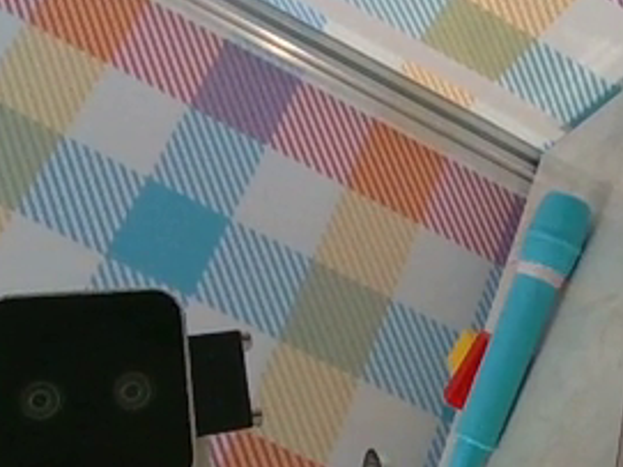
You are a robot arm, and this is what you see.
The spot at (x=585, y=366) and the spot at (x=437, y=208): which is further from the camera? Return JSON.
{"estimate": "spot at (x=437, y=208)"}

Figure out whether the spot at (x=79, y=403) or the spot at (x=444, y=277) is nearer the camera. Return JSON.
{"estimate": "spot at (x=79, y=403)"}

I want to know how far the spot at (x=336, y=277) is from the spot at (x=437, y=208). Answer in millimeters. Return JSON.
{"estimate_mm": 139}

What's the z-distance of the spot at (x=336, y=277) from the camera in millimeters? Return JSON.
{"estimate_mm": 887}

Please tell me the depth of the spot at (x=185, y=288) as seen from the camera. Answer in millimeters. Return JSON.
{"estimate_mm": 843}

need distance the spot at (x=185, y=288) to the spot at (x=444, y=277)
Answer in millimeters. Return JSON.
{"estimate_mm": 263}

